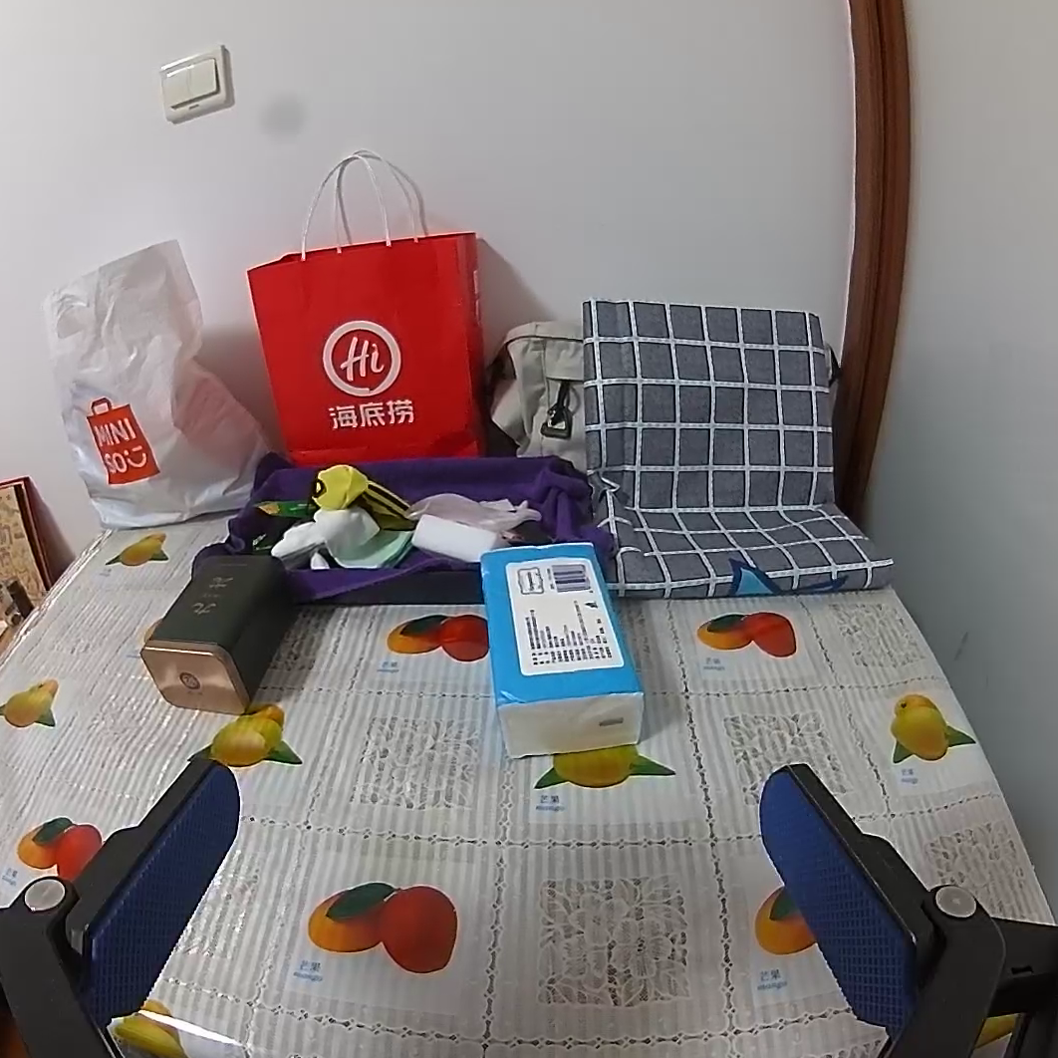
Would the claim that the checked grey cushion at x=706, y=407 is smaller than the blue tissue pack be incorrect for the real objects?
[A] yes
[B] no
A
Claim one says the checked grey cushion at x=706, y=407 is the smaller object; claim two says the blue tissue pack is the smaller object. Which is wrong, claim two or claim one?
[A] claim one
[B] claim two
A
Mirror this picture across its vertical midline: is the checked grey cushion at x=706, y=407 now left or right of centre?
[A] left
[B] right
A
